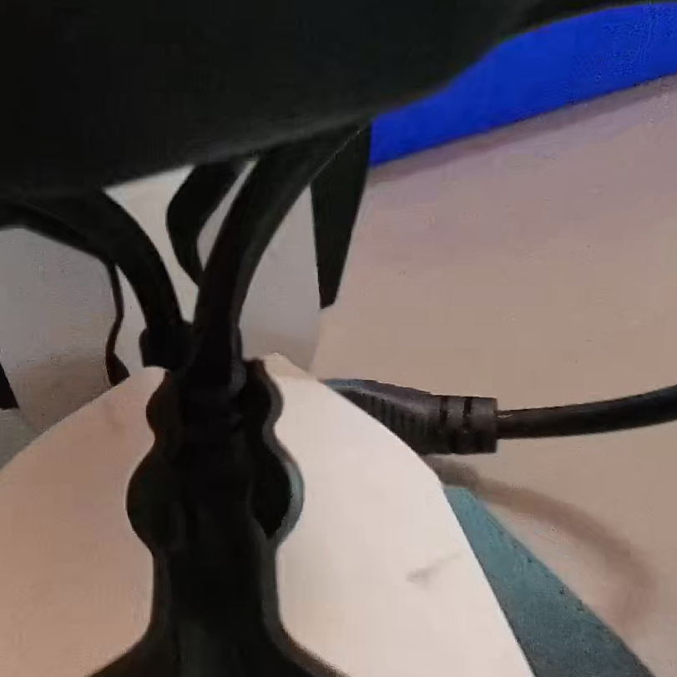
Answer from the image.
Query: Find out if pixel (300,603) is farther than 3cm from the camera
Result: Yes
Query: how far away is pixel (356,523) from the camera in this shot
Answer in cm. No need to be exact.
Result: 9cm
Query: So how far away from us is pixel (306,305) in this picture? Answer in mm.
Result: 157mm
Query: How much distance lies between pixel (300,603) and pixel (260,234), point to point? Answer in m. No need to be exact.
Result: 0.06m
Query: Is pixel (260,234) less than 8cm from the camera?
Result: No
